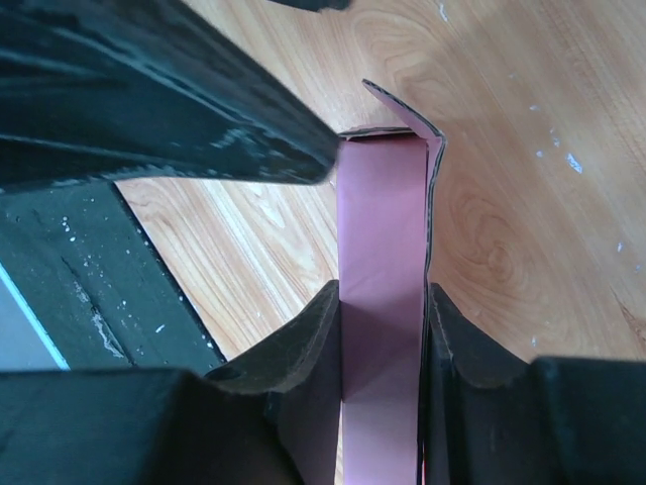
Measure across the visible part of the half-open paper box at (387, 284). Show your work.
True span: about 2.3 cm
Edge pixels: (339, 281), (427, 287)
Apparent span = sqrt((427 - 339)^2 + (287 - 281)^2) = 88 px
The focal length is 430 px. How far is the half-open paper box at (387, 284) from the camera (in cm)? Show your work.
Distance from the camera = focal length * true span / apparent span = 430 * 2.3 / 88 = 11.2 cm
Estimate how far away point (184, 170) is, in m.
0.071
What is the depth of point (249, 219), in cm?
22.4
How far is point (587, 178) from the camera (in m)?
0.169
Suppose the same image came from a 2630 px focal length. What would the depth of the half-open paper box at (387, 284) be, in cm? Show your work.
Distance from the camera = focal length * true span / apparent span = 2630 * 2.3 / 88 = 68.7 cm
